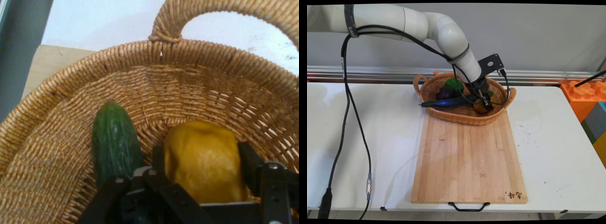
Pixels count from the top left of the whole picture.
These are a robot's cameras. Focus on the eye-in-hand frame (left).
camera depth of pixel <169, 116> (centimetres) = 24
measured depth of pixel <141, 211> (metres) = 0.13
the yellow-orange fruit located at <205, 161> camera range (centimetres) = 18
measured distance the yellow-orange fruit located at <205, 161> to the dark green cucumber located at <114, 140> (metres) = 0.07
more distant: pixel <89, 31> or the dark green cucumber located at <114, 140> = pixel <89, 31>
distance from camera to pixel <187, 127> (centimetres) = 20
